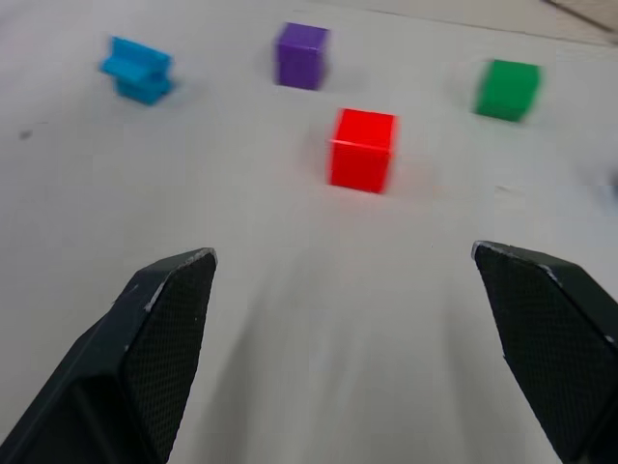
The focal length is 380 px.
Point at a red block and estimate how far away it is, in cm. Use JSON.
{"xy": [363, 149], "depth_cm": 17.9}
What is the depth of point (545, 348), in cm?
7.3
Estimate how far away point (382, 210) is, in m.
0.187
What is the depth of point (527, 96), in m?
0.221
